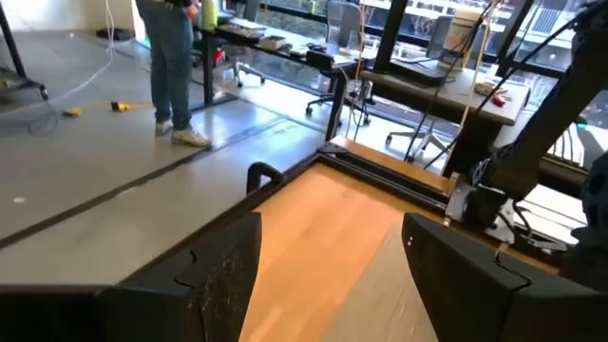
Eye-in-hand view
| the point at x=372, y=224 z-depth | 0.59 meters |
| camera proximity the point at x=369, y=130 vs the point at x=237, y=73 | the point at x=369, y=130 |
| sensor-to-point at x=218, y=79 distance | 3.96 meters |
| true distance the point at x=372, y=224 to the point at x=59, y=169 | 2.27 meters |
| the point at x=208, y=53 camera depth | 3.02 meters |
